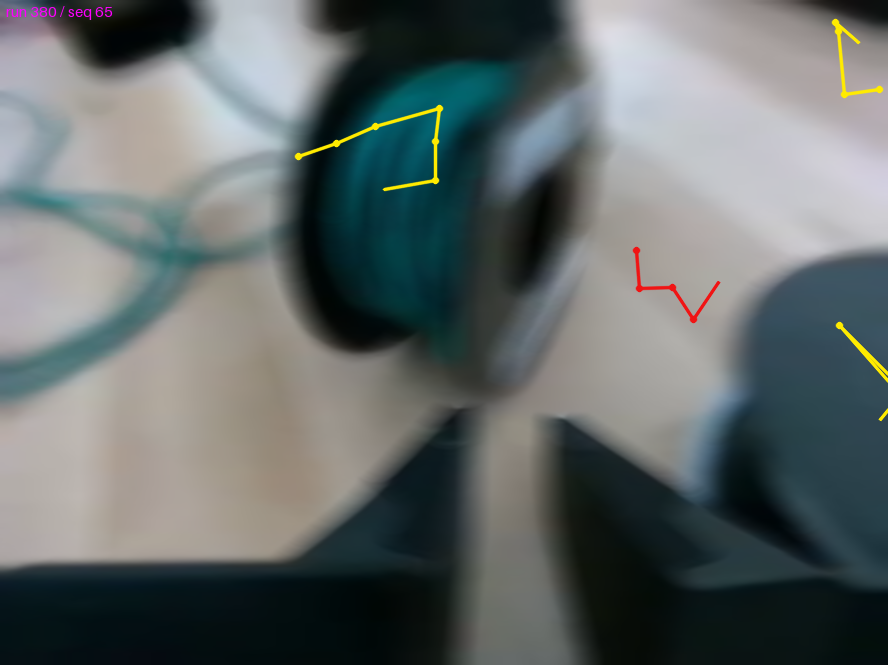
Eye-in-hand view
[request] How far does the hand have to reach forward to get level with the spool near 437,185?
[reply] 0.4 inches
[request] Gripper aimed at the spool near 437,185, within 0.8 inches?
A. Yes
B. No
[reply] B
